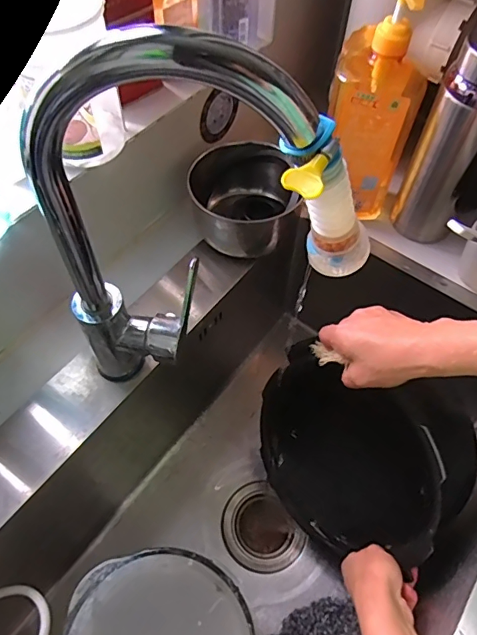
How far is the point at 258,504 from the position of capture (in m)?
0.645

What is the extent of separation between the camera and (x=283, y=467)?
1.998 feet

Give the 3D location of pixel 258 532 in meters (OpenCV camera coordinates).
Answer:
(0.026, 0.289, 0.637)

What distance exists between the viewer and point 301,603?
0.574 metres

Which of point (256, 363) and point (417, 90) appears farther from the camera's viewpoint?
point (256, 363)

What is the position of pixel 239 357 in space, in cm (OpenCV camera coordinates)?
(0.2, 6.4, 75.4)

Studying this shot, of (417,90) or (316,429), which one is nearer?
(417,90)

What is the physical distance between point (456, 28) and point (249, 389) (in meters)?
0.522

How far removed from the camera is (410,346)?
1.315 feet

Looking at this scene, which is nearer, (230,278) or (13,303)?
(13,303)

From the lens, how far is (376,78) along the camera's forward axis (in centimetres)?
48.9

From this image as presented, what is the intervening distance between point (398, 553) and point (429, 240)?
0.367 m

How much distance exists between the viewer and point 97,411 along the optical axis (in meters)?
0.474

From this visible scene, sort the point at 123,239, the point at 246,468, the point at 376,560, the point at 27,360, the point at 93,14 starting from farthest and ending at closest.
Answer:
the point at 246,468, the point at 123,239, the point at 27,360, the point at 376,560, the point at 93,14

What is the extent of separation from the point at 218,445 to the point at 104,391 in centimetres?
25.2

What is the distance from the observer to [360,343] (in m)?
0.431

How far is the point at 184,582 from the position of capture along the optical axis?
442 millimetres

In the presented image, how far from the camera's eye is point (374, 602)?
0.397 meters

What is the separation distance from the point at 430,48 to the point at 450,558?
1.896 ft

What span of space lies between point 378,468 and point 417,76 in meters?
0.453

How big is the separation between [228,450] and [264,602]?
196mm

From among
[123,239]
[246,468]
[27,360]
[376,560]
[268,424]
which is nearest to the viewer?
[376,560]

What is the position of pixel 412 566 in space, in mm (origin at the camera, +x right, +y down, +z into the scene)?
(180, 258, 490)
